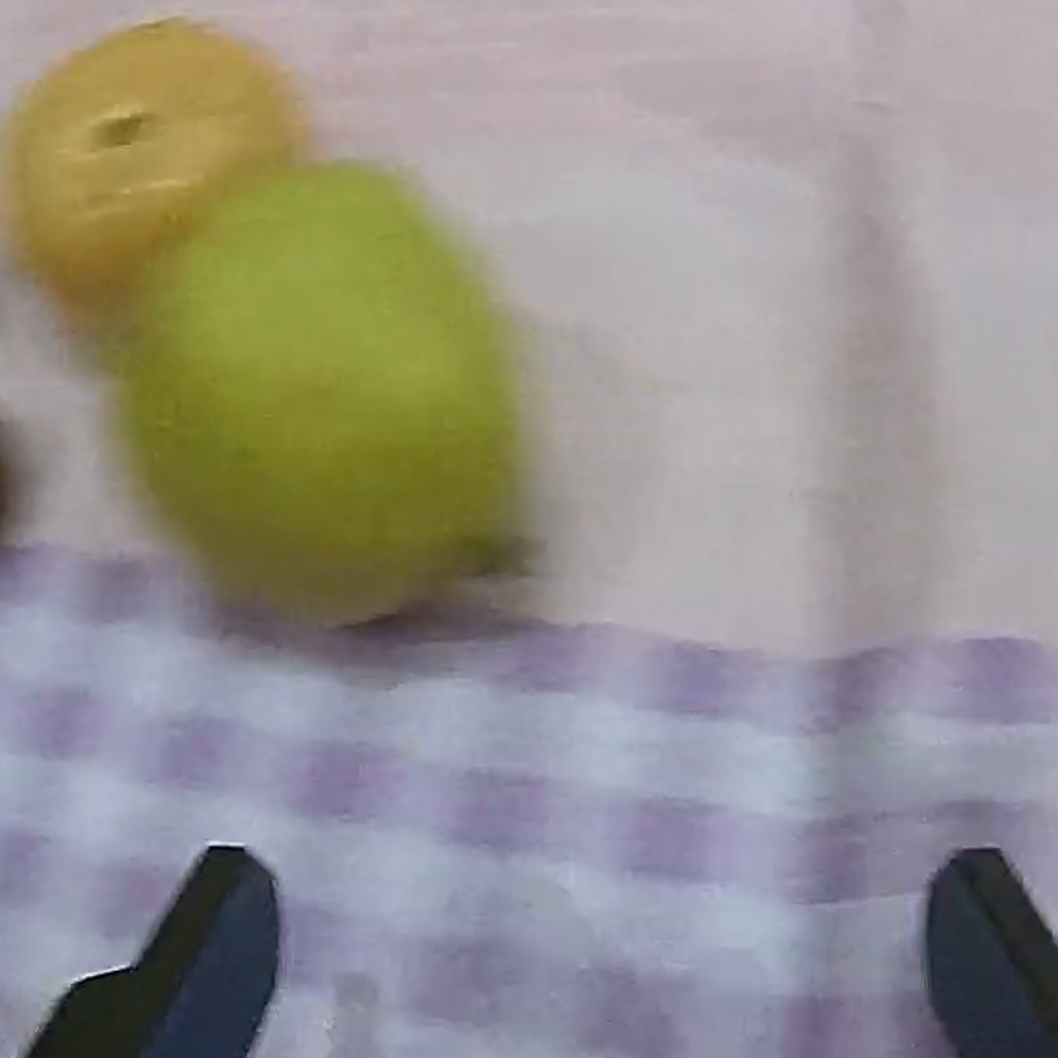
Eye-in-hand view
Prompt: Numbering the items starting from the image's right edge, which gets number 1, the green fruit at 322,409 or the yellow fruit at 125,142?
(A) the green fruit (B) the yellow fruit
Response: A

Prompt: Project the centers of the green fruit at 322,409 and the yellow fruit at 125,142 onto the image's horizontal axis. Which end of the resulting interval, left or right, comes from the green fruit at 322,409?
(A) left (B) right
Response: B

